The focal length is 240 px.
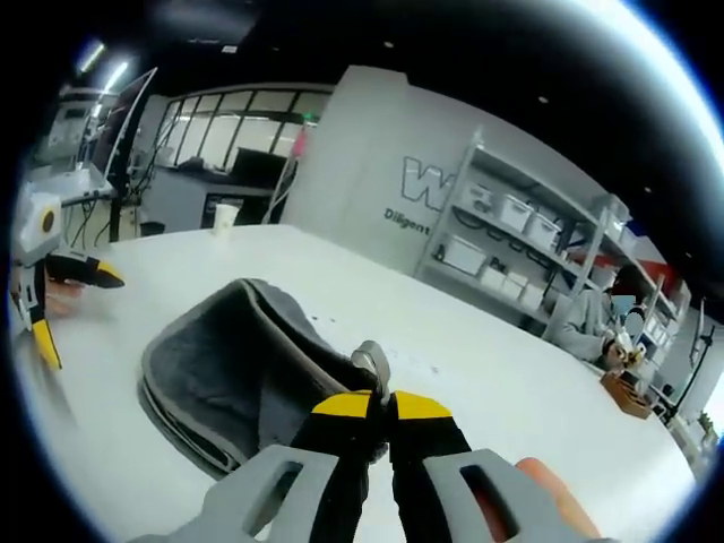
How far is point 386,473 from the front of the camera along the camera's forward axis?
18.4 centimetres

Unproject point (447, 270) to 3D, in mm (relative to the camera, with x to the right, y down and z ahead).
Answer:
(636, -100, 2062)

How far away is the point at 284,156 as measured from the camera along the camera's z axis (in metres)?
2.969

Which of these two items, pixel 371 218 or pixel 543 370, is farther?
pixel 371 218

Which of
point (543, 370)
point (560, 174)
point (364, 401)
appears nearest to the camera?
point (364, 401)

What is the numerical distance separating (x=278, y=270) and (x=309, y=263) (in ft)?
0.471

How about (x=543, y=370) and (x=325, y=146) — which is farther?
(x=325, y=146)

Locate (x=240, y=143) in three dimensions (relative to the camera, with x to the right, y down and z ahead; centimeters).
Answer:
(-239.3, -246.0, 319.2)

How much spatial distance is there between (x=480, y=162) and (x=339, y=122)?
1614mm

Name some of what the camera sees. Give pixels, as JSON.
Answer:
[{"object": "towel", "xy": [226, 368]}]

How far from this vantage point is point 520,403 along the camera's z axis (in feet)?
1.231

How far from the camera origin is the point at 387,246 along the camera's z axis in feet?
8.892

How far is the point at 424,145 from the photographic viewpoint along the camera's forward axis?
7.686 feet

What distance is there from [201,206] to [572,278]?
4.045 metres

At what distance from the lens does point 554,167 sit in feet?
6.745

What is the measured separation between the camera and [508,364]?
531mm

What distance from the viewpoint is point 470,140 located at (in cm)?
222.4

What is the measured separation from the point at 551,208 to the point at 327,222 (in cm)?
266.3
